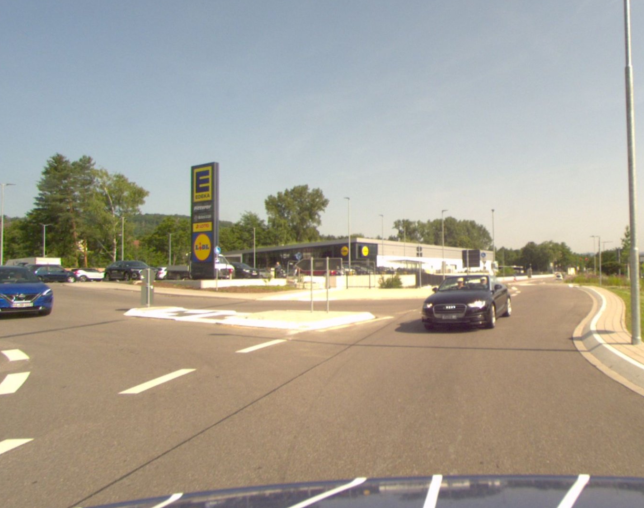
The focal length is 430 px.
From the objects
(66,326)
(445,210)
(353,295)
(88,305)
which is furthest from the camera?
(445,210)

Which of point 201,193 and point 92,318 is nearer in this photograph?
point 92,318

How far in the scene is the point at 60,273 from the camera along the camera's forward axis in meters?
44.2

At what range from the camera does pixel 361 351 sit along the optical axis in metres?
9.25

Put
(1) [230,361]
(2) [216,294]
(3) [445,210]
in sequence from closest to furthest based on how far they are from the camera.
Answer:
(1) [230,361] < (2) [216,294] < (3) [445,210]

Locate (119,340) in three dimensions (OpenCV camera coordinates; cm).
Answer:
(-477, 220, 1267)

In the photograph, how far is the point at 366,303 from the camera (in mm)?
21133

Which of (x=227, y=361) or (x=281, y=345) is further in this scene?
(x=281, y=345)

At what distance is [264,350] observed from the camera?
33.2 ft

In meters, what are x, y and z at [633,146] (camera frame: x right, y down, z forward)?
(4.92, -1.73, 5.87)

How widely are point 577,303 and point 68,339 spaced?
16309 millimetres

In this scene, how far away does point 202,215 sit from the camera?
3276 cm

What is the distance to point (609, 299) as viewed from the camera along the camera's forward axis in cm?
1465

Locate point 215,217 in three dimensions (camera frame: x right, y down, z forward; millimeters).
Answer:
(-6407, -2445, 31808)

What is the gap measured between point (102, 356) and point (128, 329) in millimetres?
4530

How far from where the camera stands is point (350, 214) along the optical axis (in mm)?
45338

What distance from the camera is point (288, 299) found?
24.4m

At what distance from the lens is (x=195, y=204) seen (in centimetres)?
3325

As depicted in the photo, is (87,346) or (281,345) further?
(87,346)

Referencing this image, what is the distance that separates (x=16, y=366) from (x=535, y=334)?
1028 cm

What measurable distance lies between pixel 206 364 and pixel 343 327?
15.9ft

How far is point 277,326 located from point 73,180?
9019cm

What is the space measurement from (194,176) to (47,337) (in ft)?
68.7
